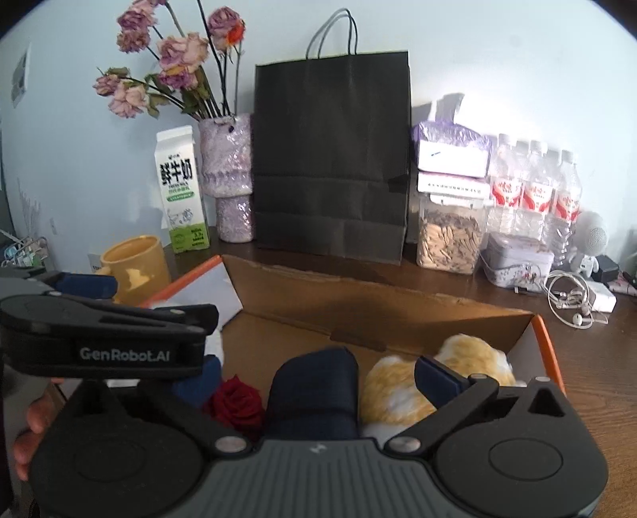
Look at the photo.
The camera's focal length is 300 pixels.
(1) What is the distance between the camera and point (x=414, y=251), in cm?
Solution: 47.3cm
(2) Point (x=308, y=37) — depth, in cm?
Solution: 40.2cm
(3) If you measured from the camera, would point (x=342, y=174) or point (x=318, y=357) be closer?
Solution: point (x=318, y=357)
(4) how far apart point (x=342, y=174) and point (x=312, y=155)
(Unit: cm)
Solution: 5.6cm
(5) If I'm looking through this camera, how far away is point (x=320, y=101), in cm?
Solution: 38.5cm
(6) Estimate how far from the lens point (x=312, y=155) is. (Unit: cm)
Solution: 42.7cm
(7) How far into the scene is point (x=488, y=80), counting from the camera, in cm?
Solution: 34.8cm
(8) Could you work out the distance between point (x=320, y=101) and point (x=308, y=37), in cm?
Solution: 18.2cm
